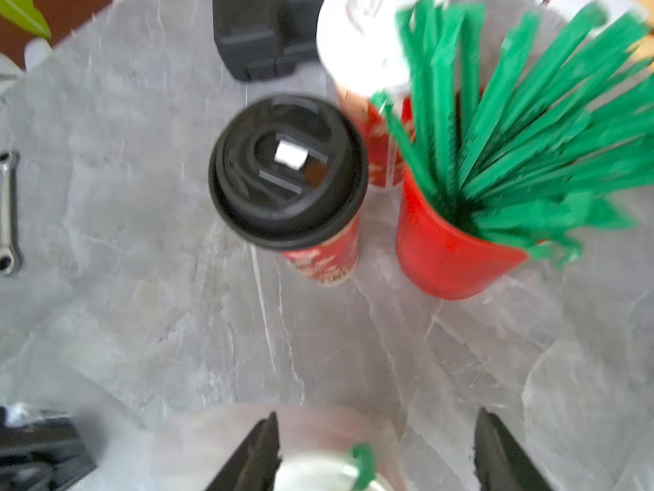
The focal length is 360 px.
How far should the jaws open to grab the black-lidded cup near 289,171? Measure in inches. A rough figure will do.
about 3 inches
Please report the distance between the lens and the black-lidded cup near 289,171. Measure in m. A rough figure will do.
about 0.19 metres
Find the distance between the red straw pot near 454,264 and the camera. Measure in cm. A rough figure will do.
about 25 centimetres
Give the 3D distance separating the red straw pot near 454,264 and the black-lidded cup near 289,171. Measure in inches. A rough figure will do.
about 5 inches
